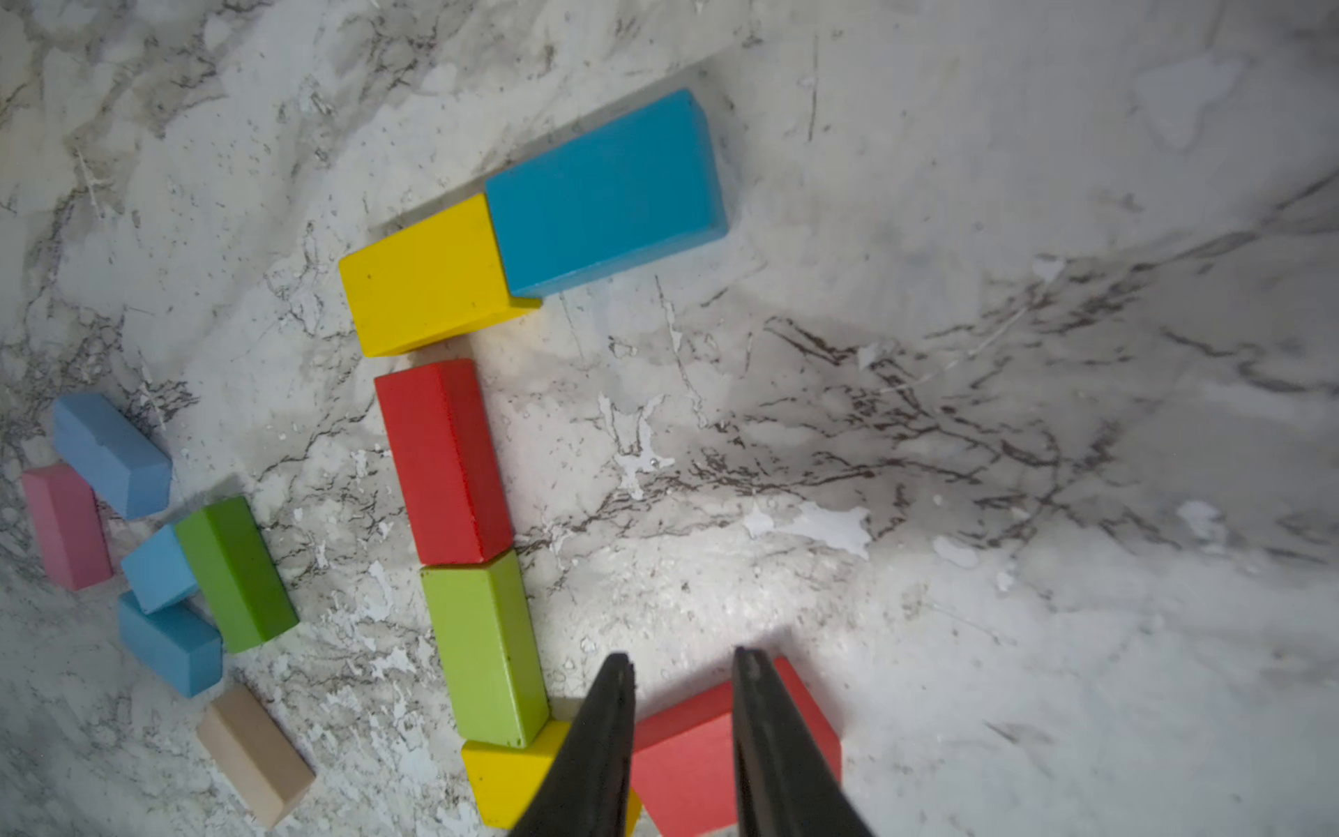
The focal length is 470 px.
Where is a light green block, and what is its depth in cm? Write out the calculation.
Pixel: (476, 597)
Edge pixels: (469, 566), (506, 745)
Size in pixels = sqrt((506 - 469)^2 + (745 - 566)^2) = 183 px
True size: about 6.1 cm
Distance = focal length * true size / size in pixels = 470 * 6.1 / 183 = 15.7 cm
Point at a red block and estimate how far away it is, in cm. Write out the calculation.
Pixel: (429, 399)
Edge pixels: (422, 366), (470, 563)
Size in pixels = sqrt((470 - 422)^2 + (563 - 366)^2) = 203 px
True size: about 5.9 cm
Distance = focal length * true size / size in pixels = 470 * 5.9 / 203 = 13.7 cm
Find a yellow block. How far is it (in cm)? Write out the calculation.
Pixel: (425, 283)
Edge pixels: (406, 228), (455, 335)
Size in pixels = sqrt((455 - 406)^2 + (335 - 228)^2) = 118 px
True size: about 3.2 cm
Distance = focal length * true size / size in pixels = 470 * 3.2 / 118 = 12.7 cm
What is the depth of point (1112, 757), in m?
0.11
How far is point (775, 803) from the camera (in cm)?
6.2
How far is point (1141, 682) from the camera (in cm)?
10.8
